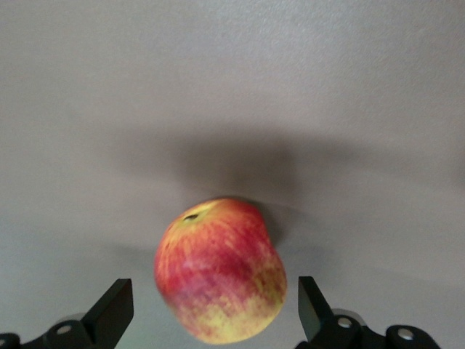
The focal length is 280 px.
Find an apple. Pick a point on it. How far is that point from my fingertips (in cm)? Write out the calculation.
Where the fingertips would meet: at (217, 284), depth ≈ 16.4 cm
Apple: at (220, 274), depth ≈ 12.2 cm
Ahead = object depth − fingertip depth = 12.2 − 16.4 = -4.2 cm
Right of the fingertips ≈ 0.4 cm
Down from the fingertips ≈ -2.0 cm
Total distance = √(ahead² + right² + down²) = √((-4.2)² + 0.4² + (-2.0)²) = 4.7 cm
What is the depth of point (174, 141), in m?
0.169
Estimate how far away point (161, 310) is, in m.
0.220
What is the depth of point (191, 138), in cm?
16.7
